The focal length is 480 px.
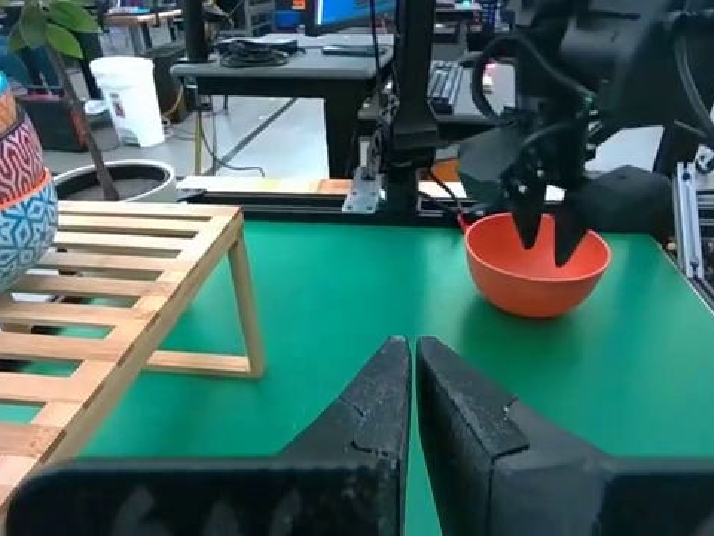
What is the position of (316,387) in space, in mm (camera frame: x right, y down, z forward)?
(-38, 111, 446)

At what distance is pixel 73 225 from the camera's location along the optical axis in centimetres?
36.0

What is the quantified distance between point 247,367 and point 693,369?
16.91 inches

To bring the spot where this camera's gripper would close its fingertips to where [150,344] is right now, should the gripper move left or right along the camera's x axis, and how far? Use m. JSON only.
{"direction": "left", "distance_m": 0.124}

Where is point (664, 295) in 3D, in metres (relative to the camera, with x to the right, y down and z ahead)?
(0.364, 0.033, 0.557)

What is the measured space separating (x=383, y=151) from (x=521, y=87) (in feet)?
1.010

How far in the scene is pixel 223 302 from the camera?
0.565 m

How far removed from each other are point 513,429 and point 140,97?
12.994 feet

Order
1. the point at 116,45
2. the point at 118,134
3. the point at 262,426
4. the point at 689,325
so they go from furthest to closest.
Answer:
the point at 116,45, the point at 118,134, the point at 689,325, the point at 262,426

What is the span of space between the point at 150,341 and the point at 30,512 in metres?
0.243

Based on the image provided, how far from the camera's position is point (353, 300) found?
0.565 m

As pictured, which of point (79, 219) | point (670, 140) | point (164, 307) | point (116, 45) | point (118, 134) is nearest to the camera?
point (164, 307)

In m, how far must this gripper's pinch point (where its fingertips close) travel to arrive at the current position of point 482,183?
0.275

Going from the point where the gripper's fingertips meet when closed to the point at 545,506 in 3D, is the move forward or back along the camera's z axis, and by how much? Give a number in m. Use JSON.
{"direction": "back", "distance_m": 0.065}

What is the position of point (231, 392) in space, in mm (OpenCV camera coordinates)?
(-115, 114, 444)

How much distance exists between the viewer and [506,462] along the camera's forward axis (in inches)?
2.20

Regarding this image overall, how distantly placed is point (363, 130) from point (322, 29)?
23.7 centimetres

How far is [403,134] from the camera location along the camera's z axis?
0.625 m

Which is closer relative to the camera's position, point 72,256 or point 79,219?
point 72,256

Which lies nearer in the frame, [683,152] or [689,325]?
[689,325]

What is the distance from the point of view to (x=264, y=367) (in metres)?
0.462

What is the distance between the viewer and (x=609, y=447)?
1.250 feet

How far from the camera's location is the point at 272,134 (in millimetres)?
3713

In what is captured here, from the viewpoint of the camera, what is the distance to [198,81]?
3.716 ft

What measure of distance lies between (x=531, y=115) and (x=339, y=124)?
30.63 inches

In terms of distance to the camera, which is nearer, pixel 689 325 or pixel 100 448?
pixel 100 448

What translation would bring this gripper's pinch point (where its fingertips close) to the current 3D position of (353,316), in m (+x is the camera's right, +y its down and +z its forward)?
(-0.017, 0.034, 0.430)
